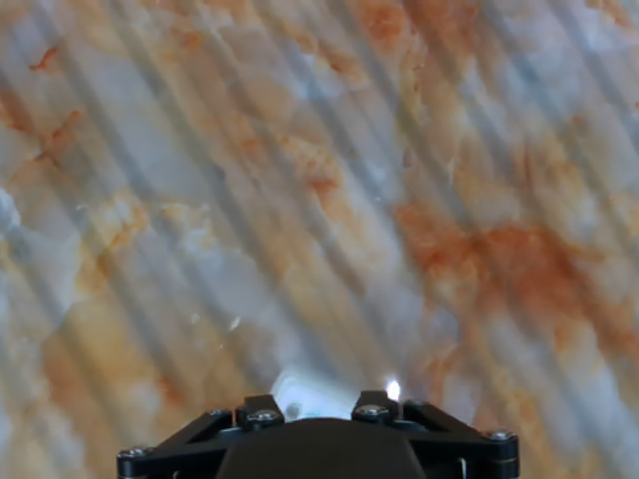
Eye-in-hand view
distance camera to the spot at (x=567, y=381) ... 370 millimetres
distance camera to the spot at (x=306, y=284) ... 367 millimetres
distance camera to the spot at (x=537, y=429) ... 368 millimetres
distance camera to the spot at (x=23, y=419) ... 358 millimetres
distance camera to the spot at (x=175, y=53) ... 371 millimetres
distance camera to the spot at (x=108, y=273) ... 364 millimetres
